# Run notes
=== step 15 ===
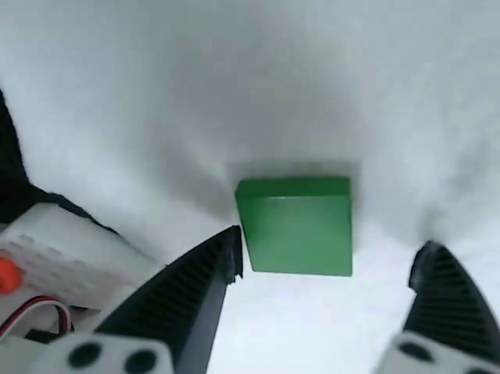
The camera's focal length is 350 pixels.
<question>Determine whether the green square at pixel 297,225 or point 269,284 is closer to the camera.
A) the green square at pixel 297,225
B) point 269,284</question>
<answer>A</answer>
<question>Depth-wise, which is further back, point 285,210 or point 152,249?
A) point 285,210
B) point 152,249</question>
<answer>B</answer>
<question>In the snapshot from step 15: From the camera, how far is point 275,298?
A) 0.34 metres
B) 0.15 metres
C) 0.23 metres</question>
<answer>B</answer>
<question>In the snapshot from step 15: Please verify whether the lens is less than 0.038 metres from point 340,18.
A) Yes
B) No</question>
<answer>B</answer>
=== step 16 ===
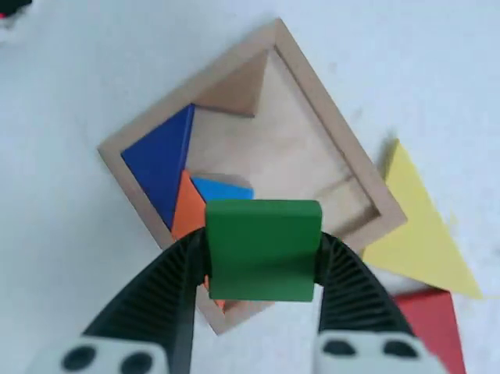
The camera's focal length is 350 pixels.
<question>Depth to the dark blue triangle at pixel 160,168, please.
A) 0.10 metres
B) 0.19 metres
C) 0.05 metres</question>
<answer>B</answer>
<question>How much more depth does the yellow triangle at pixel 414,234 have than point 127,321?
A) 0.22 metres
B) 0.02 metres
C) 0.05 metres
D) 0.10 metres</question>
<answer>D</answer>
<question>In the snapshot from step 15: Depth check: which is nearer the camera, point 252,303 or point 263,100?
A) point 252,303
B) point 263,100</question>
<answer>B</answer>
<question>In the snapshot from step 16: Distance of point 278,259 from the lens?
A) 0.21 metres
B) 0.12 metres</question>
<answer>B</answer>
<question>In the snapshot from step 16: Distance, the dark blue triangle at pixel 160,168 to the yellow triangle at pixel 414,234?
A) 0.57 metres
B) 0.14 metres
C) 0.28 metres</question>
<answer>B</answer>
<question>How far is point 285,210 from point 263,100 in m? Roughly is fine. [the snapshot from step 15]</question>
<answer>0.03 metres</answer>
